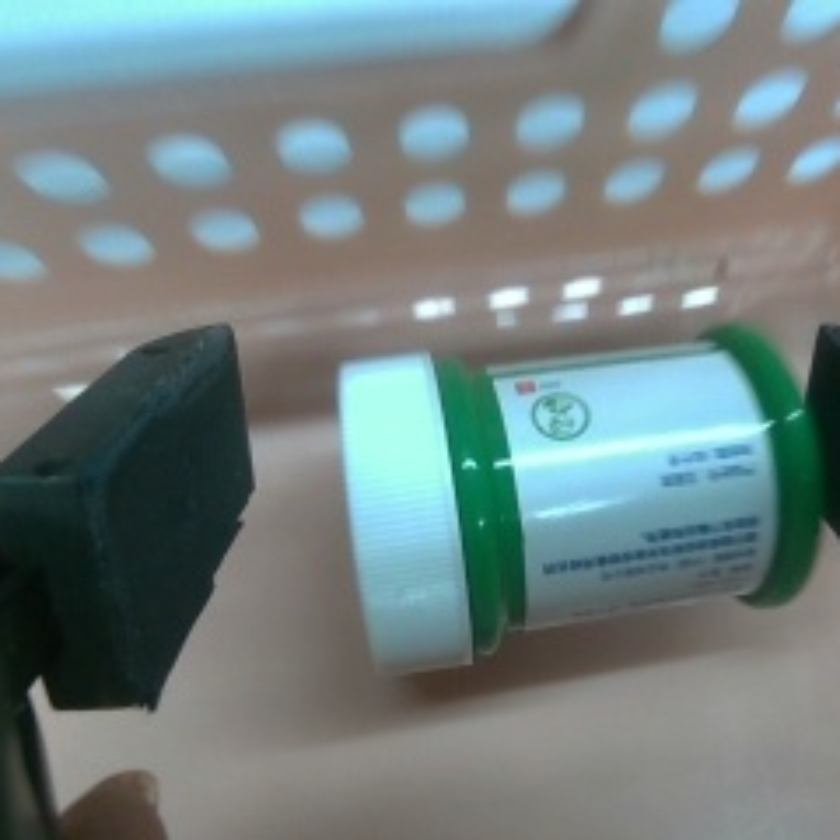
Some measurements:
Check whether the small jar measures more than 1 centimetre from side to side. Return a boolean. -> True
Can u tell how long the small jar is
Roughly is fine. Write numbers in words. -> Five centimetres
